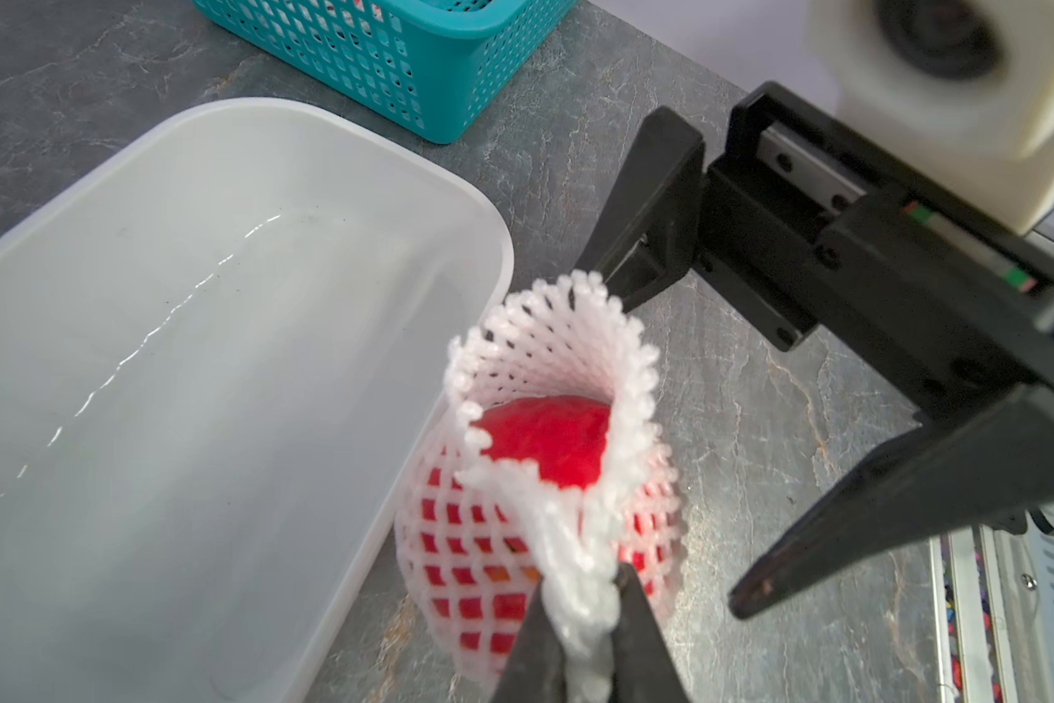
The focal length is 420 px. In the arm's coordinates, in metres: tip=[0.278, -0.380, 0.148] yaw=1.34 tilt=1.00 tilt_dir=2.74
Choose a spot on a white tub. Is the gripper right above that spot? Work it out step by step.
White tub: pixel (167, 368)
Where the gripper would land: (580, 588)
Error right in the image ≈ -0.172 m
Error up in the image ≈ 0.088 m
Image right, in the arm's axes = (cos(yaw), sin(yaw)) = (cos(1.34), sin(1.34)) = (0.229, 0.973)
Image up, in the arm's axes = (-sin(yaw), cos(yaw)) = (-0.973, 0.229)
Move = error right × image right + error up × image up = -0.172 × (0.229, 0.973) + 0.088 × (-0.973, 0.229) = (-0.125, -0.147) m
Target = tip + move = (0.278, -0.380) + (-0.125, -0.147) = (0.153, -0.527) m
Distance to move = √((-0.125)² + (-0.147)²) = 0.193 m
Lined up (within 0.02 m)? 0.193 ≥ 0.02, so no
